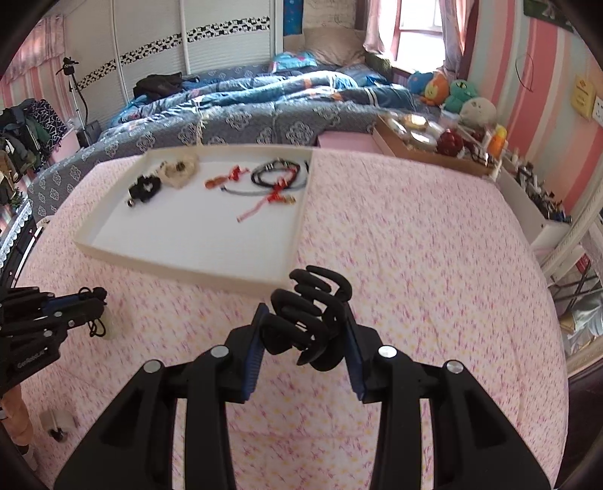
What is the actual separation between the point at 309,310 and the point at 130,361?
0.21 meters

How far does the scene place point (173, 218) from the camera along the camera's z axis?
284mm

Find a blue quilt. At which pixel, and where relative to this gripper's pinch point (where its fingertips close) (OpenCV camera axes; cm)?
(257, 93), offset (-24.3, -87.8, 92.0)

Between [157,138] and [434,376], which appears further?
[157,138]

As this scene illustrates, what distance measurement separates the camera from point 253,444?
5.27 inches

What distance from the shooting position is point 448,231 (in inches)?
11.34

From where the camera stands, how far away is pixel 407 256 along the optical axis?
0.26 m

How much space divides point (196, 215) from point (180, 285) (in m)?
0.10

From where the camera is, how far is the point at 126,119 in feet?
3.98

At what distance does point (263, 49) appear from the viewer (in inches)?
67.95

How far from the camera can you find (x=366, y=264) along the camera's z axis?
24.9 cm

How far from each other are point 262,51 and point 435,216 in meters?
2.53

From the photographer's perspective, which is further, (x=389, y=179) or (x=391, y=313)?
(x=389, y=179)

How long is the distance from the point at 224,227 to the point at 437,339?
275mm

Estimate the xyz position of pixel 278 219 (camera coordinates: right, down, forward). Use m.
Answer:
(-0.030, -0.035, 0.285)

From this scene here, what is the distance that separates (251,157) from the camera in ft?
1.18

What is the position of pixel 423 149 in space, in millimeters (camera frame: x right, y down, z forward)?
(293, -237, 474)

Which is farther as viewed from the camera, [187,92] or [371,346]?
[187,92]
